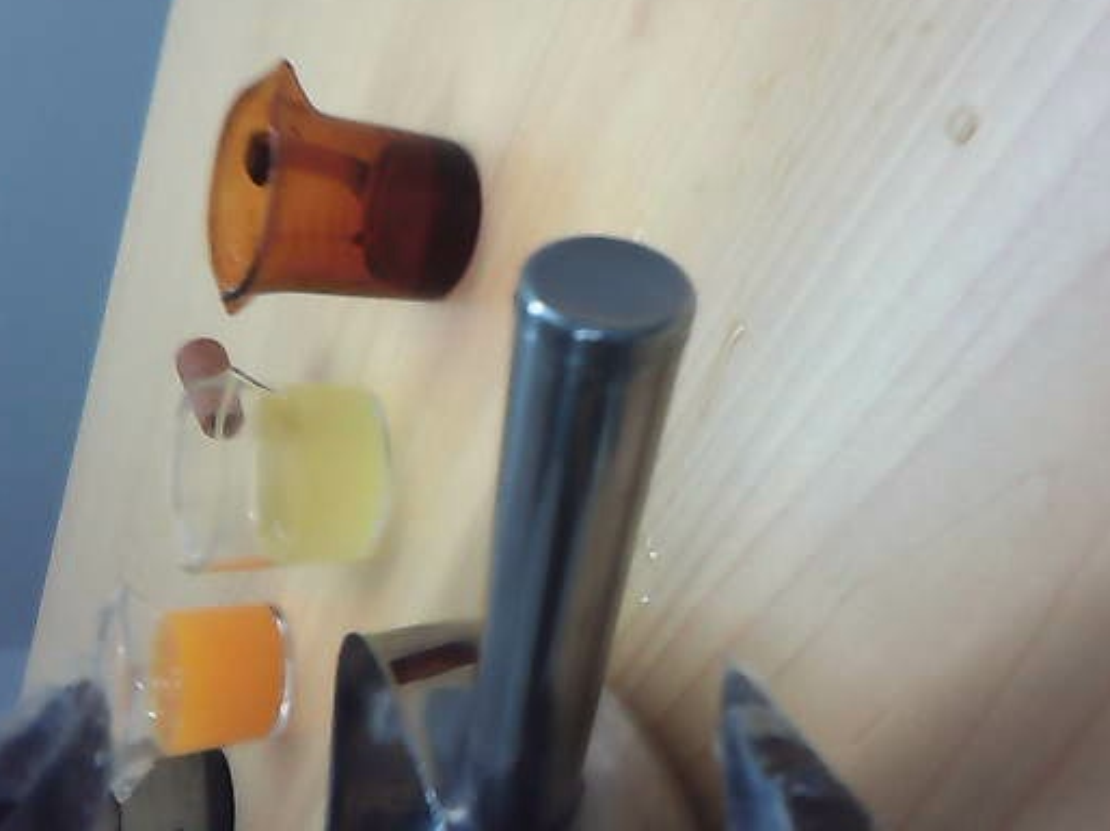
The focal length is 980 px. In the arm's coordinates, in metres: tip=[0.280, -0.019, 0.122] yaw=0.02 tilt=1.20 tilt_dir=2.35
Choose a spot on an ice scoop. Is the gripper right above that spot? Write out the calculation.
Ice scoop: pixel (549, 508)
Going straight down, the gripper lands at: (1005, 645)
Gap right in the image: about -0.001 m
Gap up in the image: about 0.018 m
Image right, in the arm's axes = (cos(yaw), sin(yaw)) = (cos(0.02), sin(0.02)) = (1.000, 0.020)
Image up, in the arm's axes = (-sin(yaw), cos(yaw)) = (-0.020, 1.000)
Move = gap right * image right + gap up * image up = -0.001 * (1.000, 0.020) + 0.018 * (-0.020, 1.000) = (-0.001, 0.018) m
Target = tip + move = (0.280, -0.019) + (-0.001, 0.018) = (0.279, -0.001) m
Length of the move = sqrt((-0.001)^2 + 0.018^2) = 0.018 m
Lined up (within 0.02 m)? 0.018 < 0.02, so yes
